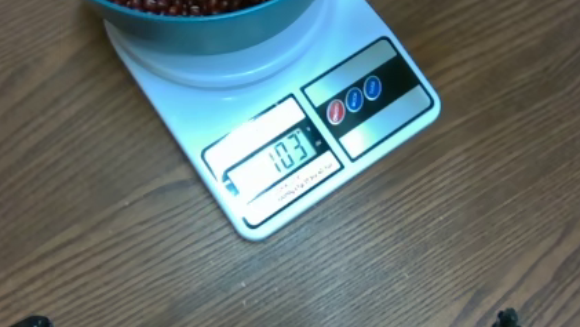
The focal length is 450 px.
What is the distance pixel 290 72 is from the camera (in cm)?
27.8

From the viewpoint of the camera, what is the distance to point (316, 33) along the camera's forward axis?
27.8cm

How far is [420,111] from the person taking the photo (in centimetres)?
28.4

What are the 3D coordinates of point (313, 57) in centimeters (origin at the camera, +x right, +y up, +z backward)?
(1.4, 6.6, -28.2)

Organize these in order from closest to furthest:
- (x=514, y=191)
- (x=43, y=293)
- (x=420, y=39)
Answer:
(x=43, y=293)
(x=514, y=191)
(x=420, y=39)

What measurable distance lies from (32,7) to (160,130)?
0.434 ft

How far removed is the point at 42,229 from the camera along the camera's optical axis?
0.870ft

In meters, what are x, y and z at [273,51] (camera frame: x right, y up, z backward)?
(-0.010, 0.065, -0.266)

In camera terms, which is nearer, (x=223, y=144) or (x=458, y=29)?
(x=223, y=144)

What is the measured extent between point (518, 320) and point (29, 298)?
289 millimetres

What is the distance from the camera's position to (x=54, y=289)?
25.5 cm

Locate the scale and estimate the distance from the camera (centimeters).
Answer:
(290, 155), 26.8 centimeters

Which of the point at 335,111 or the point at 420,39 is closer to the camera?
the point at 335,111

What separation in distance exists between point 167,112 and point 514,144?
0.224 metres

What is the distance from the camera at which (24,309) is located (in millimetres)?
251

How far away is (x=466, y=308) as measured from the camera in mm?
265

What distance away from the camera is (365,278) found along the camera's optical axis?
0.267 m

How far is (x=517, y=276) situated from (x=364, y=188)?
0.349 ft
